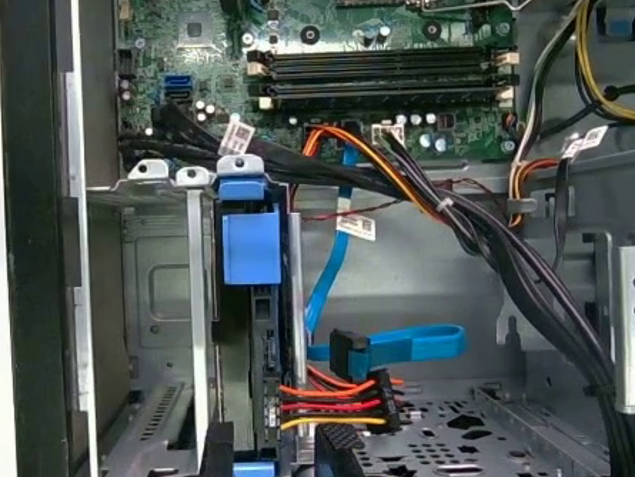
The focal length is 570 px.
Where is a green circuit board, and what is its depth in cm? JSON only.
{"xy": [176, 27], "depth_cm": 35.2}
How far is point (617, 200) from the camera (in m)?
0.256
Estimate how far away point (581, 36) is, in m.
0.324
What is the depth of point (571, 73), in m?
0.354
